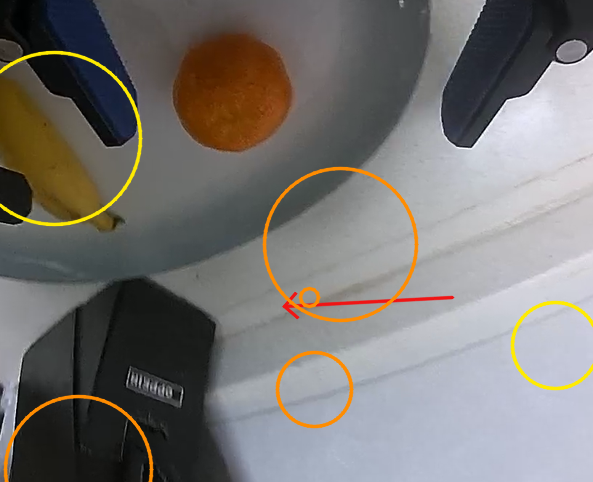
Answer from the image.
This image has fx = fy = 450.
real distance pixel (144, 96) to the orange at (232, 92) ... 2.3 inches
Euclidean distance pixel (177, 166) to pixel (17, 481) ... 9.2 inches
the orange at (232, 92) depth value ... 5.9 inches
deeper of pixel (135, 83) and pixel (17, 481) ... Pixel (17, 481)
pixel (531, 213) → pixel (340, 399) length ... 6.8 inches
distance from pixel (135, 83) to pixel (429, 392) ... 9.0 inches
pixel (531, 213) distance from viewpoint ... 10.1 inches
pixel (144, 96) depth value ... 7.2 inches
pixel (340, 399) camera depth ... 10.9 inches
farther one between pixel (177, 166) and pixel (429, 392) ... Pixel (429, 392)
